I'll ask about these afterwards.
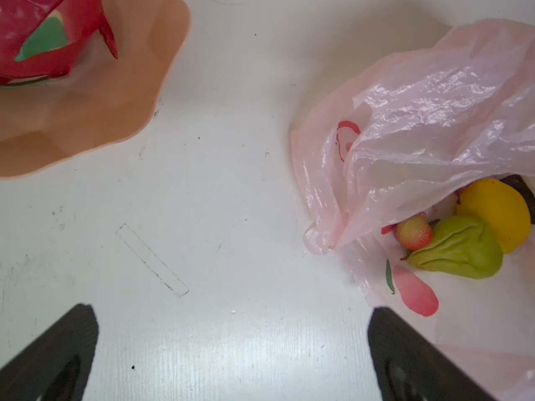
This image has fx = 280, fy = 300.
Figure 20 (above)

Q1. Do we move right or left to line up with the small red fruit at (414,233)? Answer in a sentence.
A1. From the hand's current position, the small red fruit at (414,233) is to the right.

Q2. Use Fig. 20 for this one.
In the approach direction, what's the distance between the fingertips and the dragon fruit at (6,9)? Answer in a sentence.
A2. Ignoring sideways offset, the dragon fruit at (6,9) is ahead of the fingertips along the approach axis by 14.4 centimeters.

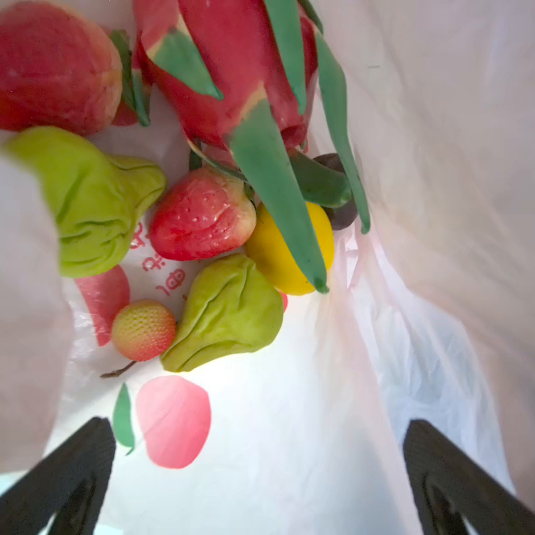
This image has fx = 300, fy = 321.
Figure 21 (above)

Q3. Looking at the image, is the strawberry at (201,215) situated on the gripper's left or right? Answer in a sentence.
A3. To line up with the strawberry at (201,215), the gripper must shift left.

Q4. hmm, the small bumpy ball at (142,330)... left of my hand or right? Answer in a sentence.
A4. For alignment with the small bumpy ball at (142,330), the direction of travel is left.

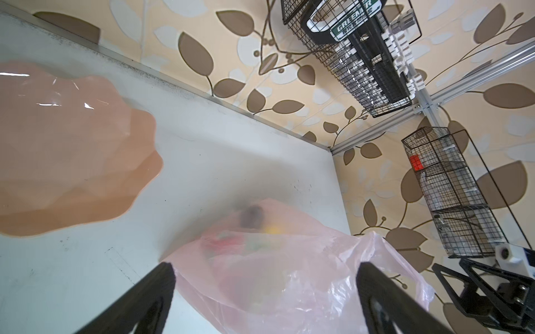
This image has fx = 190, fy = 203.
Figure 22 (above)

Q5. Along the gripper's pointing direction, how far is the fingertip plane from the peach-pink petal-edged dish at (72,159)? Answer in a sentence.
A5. The peach-pink petal-edged dish at (72,159) lies ahead of the gripper tips, along the gripper axis, by 22.5 centimeters.

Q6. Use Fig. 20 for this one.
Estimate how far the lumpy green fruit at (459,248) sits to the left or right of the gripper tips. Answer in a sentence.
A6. Measured left/right from the fingertips, the lumpy green fruit at (459,248) sits 26.1 centimeters to the right.

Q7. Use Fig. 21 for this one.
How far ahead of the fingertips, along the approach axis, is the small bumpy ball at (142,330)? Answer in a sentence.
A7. For the fingertips to be even with the small bumpy ball at (142,330), the arm must advance 8.5 centimeters.

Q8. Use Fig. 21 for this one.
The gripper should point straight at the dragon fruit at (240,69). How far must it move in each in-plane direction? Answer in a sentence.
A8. Aiming the tool tip at the dragon fruit at (240,69) without moving forward requires 0.7 centimeters to the left and 10.2 centimeters up.

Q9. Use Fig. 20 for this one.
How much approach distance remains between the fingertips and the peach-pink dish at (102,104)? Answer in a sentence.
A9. Along where the gripper points, the separation between its tips and the peach-pink dish at (102,104) is 19.1 centimeters.

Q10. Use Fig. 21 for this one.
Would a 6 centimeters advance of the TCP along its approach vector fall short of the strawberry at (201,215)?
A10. yep

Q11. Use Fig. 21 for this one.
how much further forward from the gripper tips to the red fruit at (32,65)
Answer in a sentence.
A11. For the fingertips to be even with the red fruit at (32,65), the arm must advance 8.4 centimeters.

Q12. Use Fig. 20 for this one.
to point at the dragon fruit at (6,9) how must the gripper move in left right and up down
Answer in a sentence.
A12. Aiming the tool tip at the dragon fruit at (6,9) without moving forward requires 14.4 centimeters to the left and 9.1 centimeters up.

